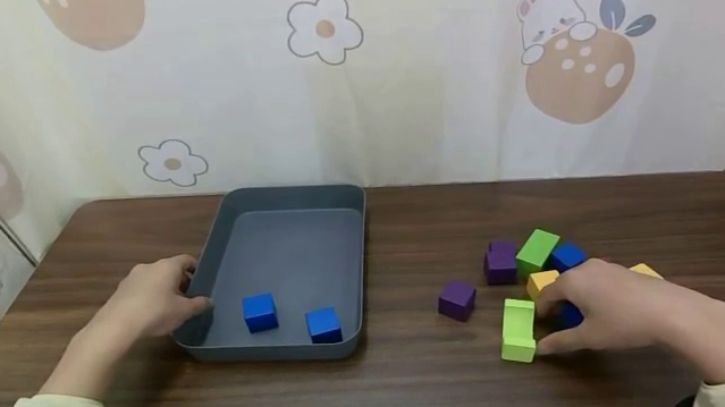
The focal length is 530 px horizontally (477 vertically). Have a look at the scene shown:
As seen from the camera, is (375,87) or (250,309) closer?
(250,309)

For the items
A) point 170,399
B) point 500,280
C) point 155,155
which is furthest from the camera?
point 155,155

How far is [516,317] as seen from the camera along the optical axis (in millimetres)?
527

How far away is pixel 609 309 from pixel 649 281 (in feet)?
0.13

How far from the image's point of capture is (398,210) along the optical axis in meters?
0.70

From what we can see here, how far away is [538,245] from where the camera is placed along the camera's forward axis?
59.0 cm

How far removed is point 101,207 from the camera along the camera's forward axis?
0.76m

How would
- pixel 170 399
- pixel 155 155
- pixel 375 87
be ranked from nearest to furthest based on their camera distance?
pixel 170 399
pixel 375 87
pixel 155 155

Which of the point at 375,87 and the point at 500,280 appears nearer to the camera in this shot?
the point at 500,280

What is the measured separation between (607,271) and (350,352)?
255 mm

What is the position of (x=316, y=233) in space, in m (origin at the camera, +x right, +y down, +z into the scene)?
(-0.058, 0.043, 0.682)

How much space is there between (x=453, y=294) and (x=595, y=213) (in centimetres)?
25.1

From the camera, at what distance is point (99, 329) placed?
444 mm

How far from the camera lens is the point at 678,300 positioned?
0.39 m

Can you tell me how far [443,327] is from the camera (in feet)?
1.79

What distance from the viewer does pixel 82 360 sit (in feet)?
1.40

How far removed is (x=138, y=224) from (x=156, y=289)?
280 millimetres

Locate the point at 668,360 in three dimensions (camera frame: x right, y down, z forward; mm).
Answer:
(297, 169, 499)

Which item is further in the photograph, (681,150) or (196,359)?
(681,150)

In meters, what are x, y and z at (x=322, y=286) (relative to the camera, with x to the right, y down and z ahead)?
(-0.046, 0.106, 0.607)

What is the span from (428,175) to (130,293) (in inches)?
16.39

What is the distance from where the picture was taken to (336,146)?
70.5 cm

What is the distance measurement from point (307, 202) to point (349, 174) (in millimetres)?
73
